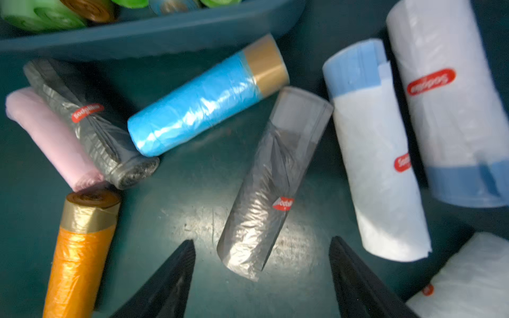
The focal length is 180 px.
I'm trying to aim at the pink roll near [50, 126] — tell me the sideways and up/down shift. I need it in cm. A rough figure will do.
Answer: left: 22, up: 3
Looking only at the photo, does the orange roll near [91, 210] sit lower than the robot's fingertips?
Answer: no
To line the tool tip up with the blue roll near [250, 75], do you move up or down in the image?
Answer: up
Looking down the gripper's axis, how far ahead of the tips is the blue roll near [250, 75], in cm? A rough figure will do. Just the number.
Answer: 10
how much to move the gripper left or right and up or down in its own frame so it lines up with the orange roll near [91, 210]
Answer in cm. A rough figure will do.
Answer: left: 17, down: 4
